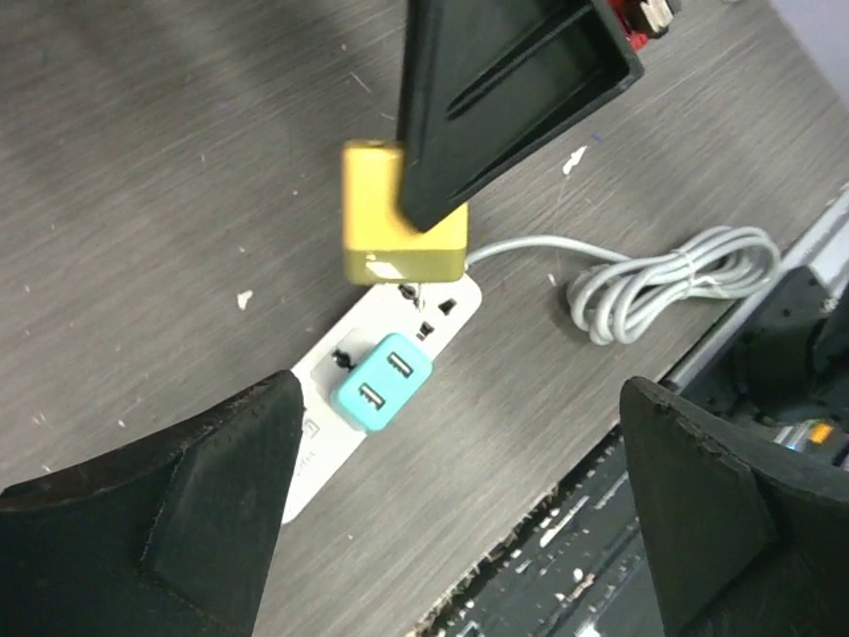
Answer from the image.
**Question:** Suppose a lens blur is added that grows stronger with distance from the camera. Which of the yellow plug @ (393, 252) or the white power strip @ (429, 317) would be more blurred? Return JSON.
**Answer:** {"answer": "the white power strip"}

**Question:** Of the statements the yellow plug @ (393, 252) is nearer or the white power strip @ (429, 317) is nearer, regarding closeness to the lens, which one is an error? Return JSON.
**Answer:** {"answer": "the white power strip is nearer"}

